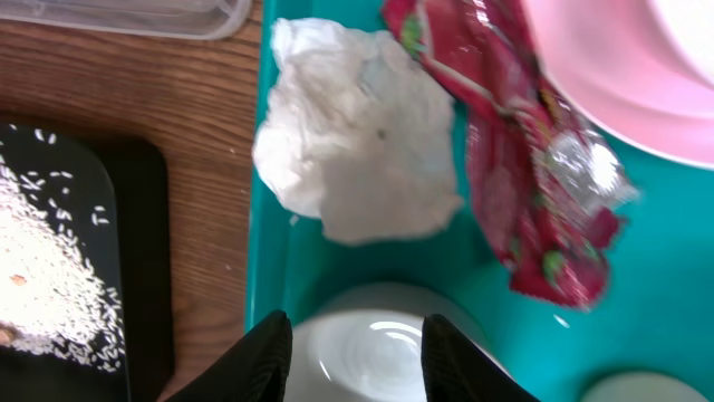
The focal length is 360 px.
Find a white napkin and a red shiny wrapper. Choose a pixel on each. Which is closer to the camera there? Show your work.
White napkin: pixel (353, 156), depth ≈ 14.1 cm
Red shiny wrapper: pixel (549, 182), depth ≈ 11.2 cm
Compare the depths: 11.2 < 14.1
Closer: red shiny wrapper
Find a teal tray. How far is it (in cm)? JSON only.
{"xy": [645, 331], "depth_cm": 16.6}
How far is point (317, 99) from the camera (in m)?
0.14
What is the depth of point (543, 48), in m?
0.12
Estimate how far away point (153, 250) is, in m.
0.19
